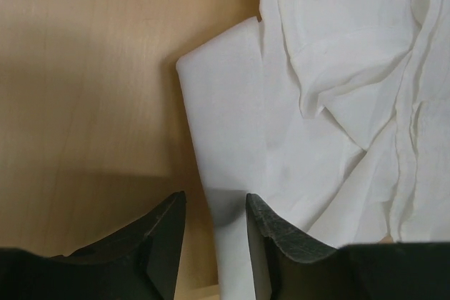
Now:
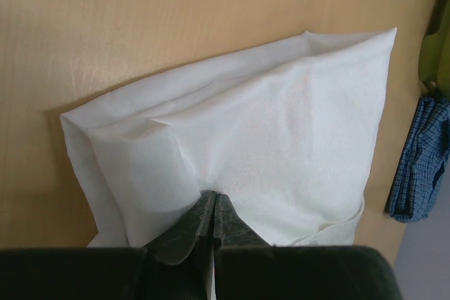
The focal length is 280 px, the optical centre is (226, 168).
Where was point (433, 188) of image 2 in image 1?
out of view
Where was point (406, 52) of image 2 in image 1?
out of view
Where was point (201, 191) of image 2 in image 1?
moved
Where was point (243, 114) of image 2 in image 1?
out of view
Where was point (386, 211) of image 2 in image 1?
out of view
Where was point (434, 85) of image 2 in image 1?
out of view
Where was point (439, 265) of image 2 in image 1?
out of view
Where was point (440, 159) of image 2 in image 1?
out of view
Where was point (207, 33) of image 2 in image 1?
out of view
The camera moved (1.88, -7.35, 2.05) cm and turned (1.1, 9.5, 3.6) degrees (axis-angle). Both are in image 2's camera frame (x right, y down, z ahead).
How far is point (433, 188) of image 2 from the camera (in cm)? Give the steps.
Same point in image 1: out of view, so can't triangulate
Depth: about 51.5 cm
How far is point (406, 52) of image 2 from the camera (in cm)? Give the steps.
Same point in image 1: out of view, so can't triangulate
Depth: about 34.2 cm
